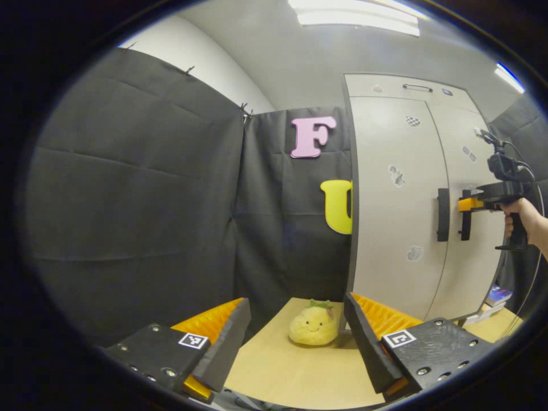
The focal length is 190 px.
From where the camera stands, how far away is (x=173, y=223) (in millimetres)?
654

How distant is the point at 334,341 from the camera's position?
458 millimetres

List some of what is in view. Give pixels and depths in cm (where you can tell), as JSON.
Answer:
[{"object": "soft yellow plush toy", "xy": [313, 327], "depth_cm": 45.9}, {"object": "pale wooden table", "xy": [285, 383]}]

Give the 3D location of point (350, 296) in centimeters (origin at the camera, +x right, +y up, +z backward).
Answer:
(6.5, -9.3, -13.3)

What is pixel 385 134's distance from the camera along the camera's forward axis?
38.2 cm

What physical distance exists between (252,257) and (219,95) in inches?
44.13

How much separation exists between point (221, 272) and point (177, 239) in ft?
1.040

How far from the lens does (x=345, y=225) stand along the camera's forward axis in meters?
0.847

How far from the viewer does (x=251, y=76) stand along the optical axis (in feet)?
6.637

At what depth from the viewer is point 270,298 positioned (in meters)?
0.953

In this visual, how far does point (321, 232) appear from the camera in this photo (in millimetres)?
908

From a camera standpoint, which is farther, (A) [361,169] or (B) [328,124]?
(B) [328,124]

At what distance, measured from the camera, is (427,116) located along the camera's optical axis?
0.325m

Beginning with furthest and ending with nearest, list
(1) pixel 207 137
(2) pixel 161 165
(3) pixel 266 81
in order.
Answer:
(3) pixel 266 81
(1) pixel 207 137
(2) pixel 161 165

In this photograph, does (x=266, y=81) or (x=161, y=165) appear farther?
(x=266, y=81)

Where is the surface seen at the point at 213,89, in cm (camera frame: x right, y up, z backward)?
(-39.0, 78.5, -84.3)

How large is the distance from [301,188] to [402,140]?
64.4cm

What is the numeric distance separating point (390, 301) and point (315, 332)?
0.269 metres
